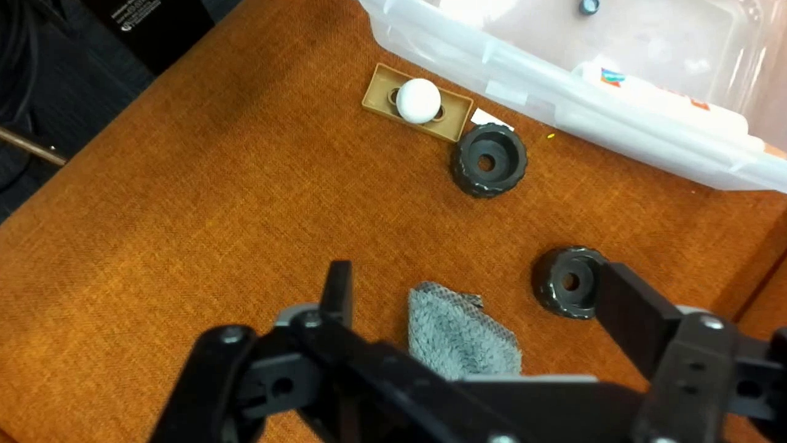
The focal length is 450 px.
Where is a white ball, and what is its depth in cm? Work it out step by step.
Position in the image: (418, 101)
Edge pixels: (418, 78), (418, 124)
Size in the image = 124 - 78 = 46 px
Physical size ≈ 3.6 cm
Depth = focal length * physical size / size in the image = 450 * 3.6 / 46 = 35.2 cm
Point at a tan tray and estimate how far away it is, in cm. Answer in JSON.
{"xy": [452, 113], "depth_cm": 38.5}
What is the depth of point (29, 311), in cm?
34.8
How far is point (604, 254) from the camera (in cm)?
38.1
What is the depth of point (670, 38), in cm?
40.4
